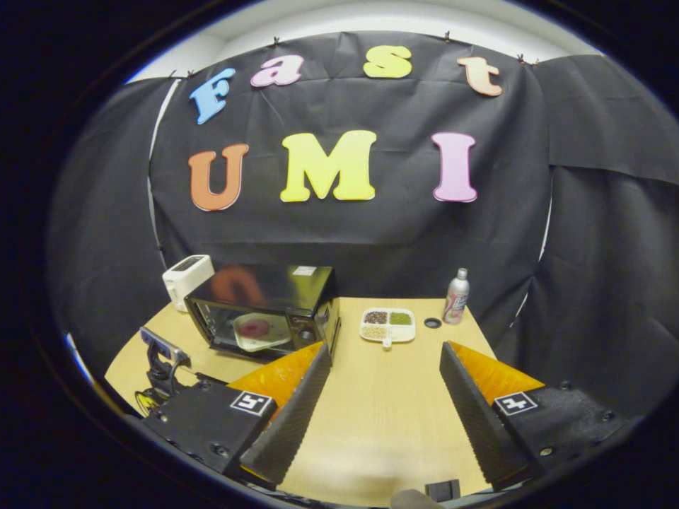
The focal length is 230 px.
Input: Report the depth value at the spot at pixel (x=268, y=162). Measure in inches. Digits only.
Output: 29.8
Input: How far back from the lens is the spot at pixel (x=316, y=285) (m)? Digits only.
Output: 0.511
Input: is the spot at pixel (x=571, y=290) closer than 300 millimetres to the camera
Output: no
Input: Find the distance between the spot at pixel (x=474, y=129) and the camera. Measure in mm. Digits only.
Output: 591
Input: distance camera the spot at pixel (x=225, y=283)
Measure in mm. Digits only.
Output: 532
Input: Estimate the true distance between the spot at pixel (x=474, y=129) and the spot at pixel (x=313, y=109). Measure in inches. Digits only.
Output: 23.9
